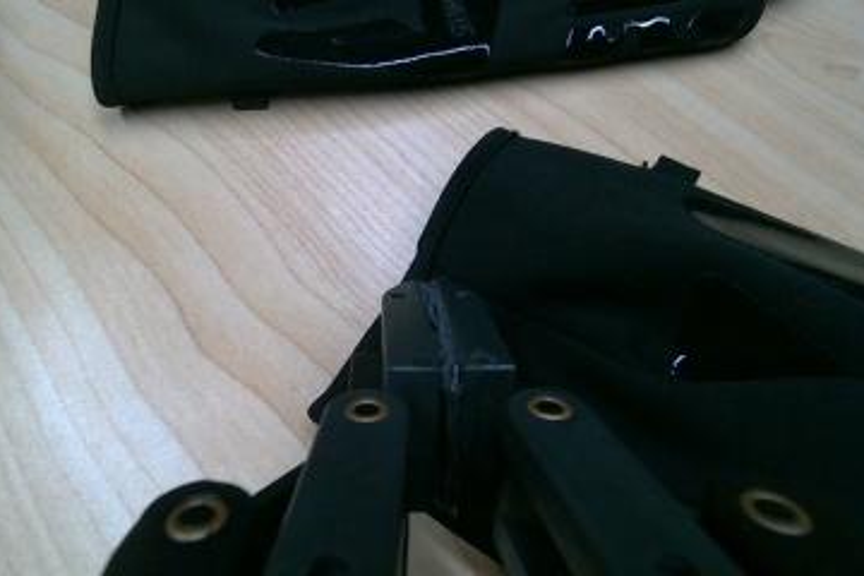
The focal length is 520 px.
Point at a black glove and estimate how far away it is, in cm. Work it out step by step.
Location: (181, 49)
Edges: (94, 52), (661, 52)
Size in the image = 661 - 94 = 567 px
Real size ≈ 16.6 cm
Depth = focal length × real size / size in the image = 520 × 16.6 / 567 = 15.2 cm
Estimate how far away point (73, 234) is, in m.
0.14
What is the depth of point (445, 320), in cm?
8.6
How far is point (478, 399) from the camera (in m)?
0.07
